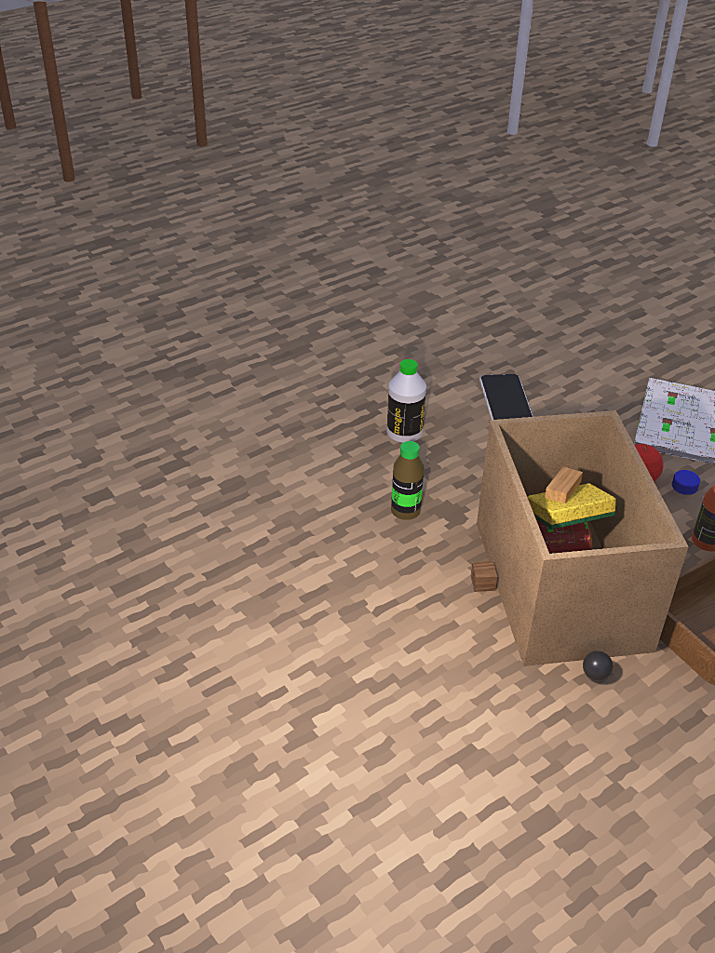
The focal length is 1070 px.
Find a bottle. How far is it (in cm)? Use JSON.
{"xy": [407, 482], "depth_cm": 172.9}
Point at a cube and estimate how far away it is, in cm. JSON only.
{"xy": [483, 576], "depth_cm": 164.4}
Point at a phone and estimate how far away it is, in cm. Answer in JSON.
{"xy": [505, 396], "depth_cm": 203.1}
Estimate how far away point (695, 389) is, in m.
2.054
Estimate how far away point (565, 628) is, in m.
1.512
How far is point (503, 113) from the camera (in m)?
3.061
